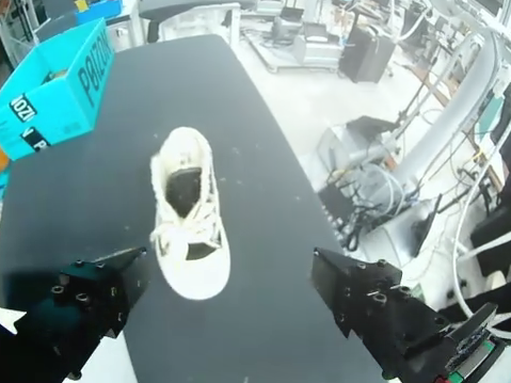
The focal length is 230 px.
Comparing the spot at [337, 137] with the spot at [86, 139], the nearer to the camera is the spot at [86, 139].
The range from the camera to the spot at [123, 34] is 109.4 cm.
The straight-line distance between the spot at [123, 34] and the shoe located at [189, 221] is 164.0 cm.
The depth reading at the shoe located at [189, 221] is 25.0 cm.
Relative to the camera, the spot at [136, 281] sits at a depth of 8.3 cm.
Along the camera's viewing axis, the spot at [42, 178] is 32.0 cm out.
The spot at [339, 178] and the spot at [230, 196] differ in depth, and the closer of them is the spot at [230, 196].
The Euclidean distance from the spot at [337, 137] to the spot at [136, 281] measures 113.4 cm.
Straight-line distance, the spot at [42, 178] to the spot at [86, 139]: 13.6 cm.
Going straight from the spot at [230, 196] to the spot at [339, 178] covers 91.2 cm.
